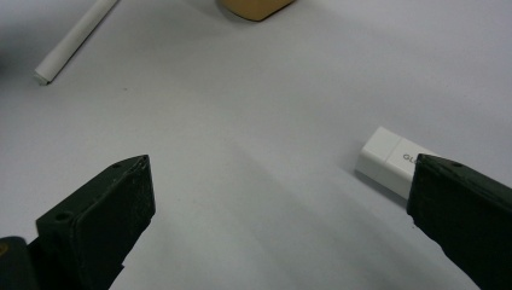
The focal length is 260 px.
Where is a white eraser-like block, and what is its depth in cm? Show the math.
Position in the image: (393, 160)
Edges: (380, 184), (406, 139)
Apparent size = √((406 - 380)² + (184 - 139)²) = 52 px
Physical size ≈ 2.4 cm
Distance from the camera = focal length · physical size / apparent size = 260 · 2.4 / 52 = 12.0 cm
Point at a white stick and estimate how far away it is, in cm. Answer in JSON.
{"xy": [75, 39], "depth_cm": 22.6}
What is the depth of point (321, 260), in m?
0.12
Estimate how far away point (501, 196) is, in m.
0.06
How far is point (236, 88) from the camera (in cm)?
18.0
